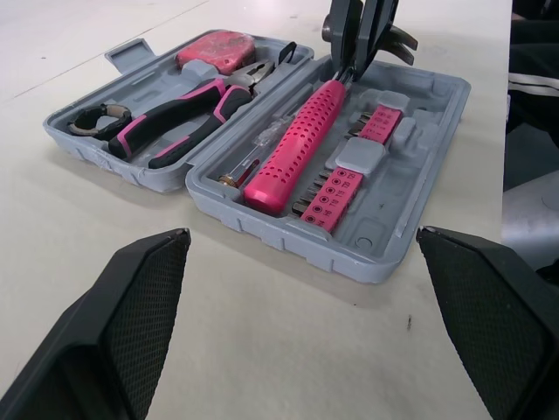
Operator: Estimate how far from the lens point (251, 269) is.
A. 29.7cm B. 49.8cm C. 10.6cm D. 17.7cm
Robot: D.
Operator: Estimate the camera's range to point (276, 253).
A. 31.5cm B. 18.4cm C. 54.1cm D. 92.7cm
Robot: B.
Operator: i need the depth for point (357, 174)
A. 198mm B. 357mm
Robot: A.
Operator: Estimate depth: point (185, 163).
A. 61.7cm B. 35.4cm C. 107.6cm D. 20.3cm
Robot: D.
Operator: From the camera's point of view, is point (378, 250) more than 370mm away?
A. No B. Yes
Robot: A.
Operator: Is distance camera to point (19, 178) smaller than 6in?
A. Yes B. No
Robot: B.
